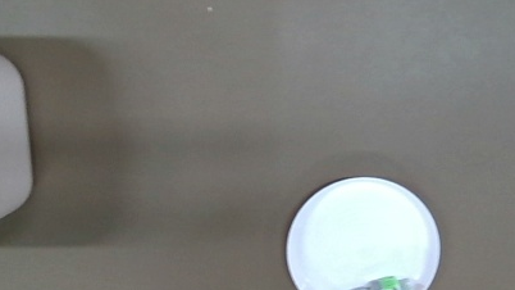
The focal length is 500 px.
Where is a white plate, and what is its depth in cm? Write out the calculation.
Position in the image: (363, 229)
Edges: (287, 249), (440, 249)
Apparent size = 440 - 287 = 153 px
Physical size ≈ 18.7 cm
Depth = focal length · physical size / apparent size = 500 · 18.7 / 153 = 61.1 cm
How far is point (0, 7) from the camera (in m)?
0.578
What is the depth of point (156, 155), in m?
0.605
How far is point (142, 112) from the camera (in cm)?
59.7
